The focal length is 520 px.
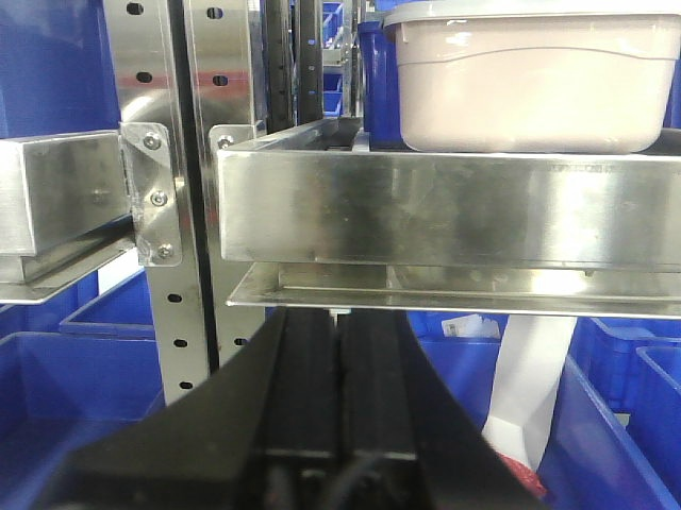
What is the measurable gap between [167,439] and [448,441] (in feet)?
0.117

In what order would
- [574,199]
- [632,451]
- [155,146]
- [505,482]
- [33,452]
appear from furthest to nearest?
[33,452] → [632,451] → [155,146] → [574,199] → [505,482]

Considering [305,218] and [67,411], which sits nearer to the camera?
[305,218]

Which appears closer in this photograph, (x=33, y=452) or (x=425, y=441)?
(x=425, y=441)

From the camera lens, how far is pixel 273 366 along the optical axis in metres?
0.087

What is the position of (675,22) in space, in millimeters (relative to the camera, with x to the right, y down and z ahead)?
(249, -151, 379)

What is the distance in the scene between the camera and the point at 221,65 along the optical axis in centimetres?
39.9

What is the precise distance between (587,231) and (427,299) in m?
0.103

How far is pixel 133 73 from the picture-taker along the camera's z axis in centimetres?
40.4

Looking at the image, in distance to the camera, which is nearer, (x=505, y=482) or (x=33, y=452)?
(x=505, y=482)

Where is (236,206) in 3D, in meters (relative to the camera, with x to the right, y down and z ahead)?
(-0.054, -0.015, 0.309)

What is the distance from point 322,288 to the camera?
33.6cm

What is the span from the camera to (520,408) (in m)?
0.879

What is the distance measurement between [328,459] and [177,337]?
0.454m

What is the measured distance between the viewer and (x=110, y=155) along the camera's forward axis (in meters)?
0.400

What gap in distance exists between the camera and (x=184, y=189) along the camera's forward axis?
0.432m

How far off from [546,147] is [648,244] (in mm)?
86

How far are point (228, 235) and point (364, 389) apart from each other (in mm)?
243

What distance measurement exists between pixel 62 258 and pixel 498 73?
0.330 metres

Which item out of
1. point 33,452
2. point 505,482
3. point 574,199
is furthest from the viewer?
point 33,452

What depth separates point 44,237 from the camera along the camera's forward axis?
0.330 metres

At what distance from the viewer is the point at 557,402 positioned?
0.863m

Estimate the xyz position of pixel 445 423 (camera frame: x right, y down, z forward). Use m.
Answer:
(0.016, 0.027, 0.074)
